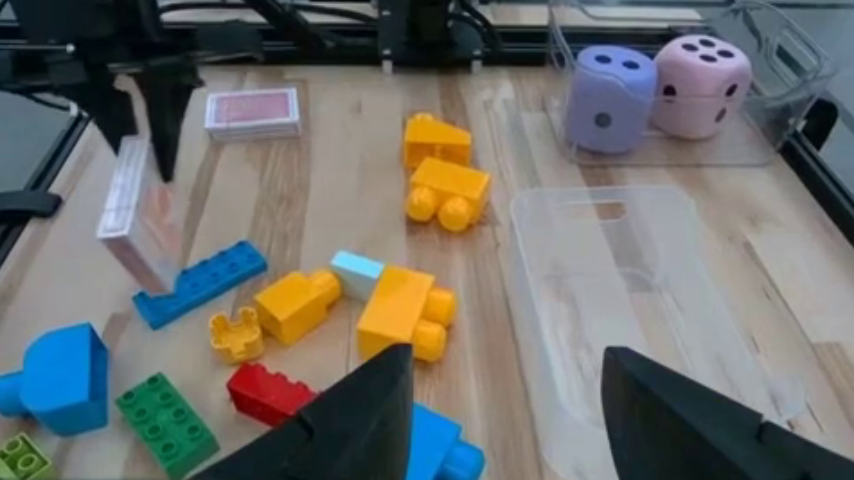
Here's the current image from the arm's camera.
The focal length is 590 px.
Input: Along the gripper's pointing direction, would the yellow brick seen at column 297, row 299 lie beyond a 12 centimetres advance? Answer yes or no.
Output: yes
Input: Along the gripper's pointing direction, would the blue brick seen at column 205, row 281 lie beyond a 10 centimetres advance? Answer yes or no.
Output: yes
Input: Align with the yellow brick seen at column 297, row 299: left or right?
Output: left
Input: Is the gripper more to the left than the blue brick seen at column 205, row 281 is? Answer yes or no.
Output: no
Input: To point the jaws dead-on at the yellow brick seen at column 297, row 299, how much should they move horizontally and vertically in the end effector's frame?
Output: left by 12.2 centimetres; down by 10.9 centimetres
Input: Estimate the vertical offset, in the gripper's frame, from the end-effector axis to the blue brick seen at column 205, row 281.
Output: down by 10.9 centimetres
